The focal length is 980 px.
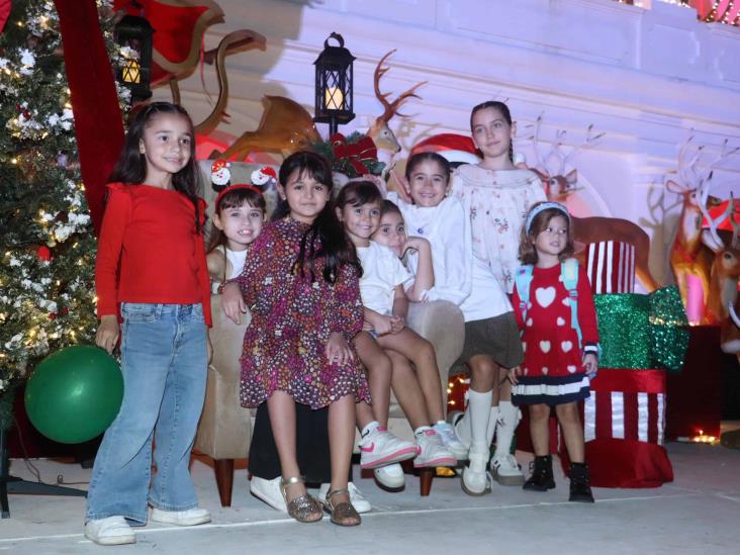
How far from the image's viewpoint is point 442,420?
360cm

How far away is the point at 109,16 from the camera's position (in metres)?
3.85

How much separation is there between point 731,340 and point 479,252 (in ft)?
13.3

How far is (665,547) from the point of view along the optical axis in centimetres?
292

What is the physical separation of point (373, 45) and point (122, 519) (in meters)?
5.73

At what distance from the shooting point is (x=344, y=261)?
331 cm

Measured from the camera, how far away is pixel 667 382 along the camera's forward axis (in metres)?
6.06

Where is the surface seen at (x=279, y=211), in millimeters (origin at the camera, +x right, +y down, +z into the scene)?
(-322, -234, 3473)

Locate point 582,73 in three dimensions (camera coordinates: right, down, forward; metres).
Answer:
(2.02, -1.94, 9.27)

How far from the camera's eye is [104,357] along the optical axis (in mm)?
2873

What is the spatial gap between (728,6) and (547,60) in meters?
3.17

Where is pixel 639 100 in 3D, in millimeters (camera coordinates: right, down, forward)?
(2672, -1755, 9688)

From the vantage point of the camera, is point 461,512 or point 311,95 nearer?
point 461,512

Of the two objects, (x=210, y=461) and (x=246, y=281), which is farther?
(x=210, y=461)

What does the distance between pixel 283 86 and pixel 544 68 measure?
2796 mm

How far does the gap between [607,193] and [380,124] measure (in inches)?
147

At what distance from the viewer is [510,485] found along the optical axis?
4.06 meters

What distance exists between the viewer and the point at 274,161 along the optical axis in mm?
7535

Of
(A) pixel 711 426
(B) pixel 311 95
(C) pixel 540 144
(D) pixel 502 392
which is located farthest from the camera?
(C) pixel 540 144

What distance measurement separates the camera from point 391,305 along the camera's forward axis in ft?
12.4

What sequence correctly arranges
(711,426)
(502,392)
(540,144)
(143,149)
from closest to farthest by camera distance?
(143,149) < (502,392) < (711,426) < (540,144)

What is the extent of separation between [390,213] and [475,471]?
3.48 feet
